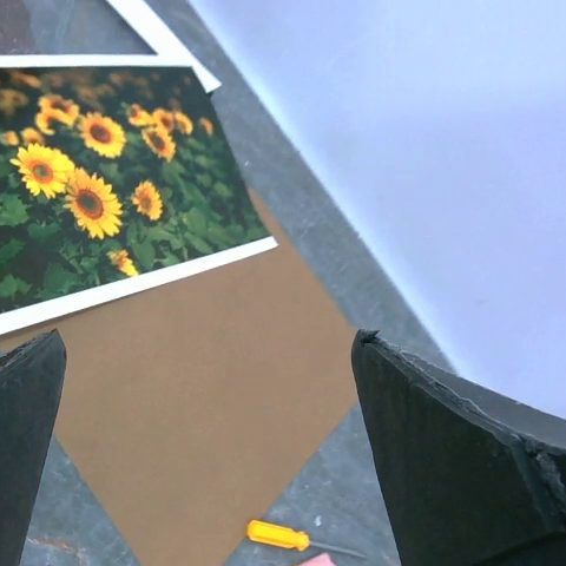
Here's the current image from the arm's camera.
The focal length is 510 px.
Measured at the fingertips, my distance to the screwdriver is 38.9 centimeters.
